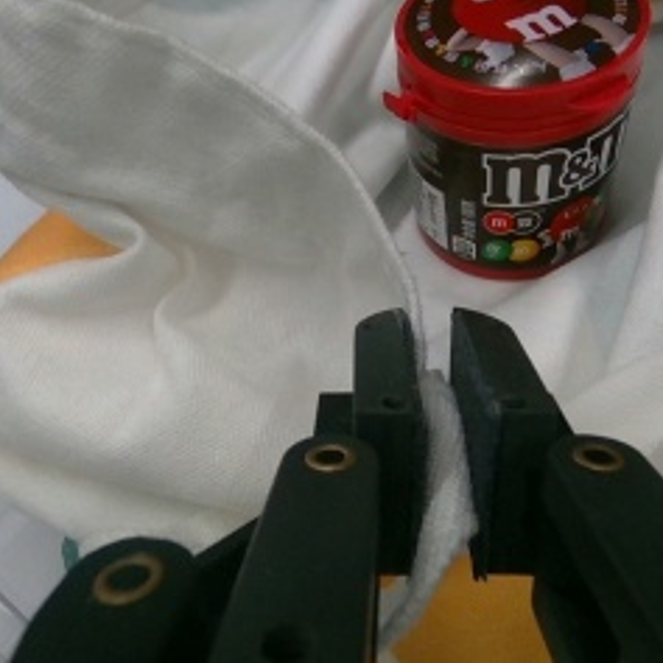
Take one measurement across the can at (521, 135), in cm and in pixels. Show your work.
True span ≈ 5.6 cm
Opposite edges: (409, 135), (622, 135)
Span in pixels = 622 - 409 = 213 px
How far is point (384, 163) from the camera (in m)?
0.21
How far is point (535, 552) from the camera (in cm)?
7.7
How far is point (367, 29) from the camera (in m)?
0.20
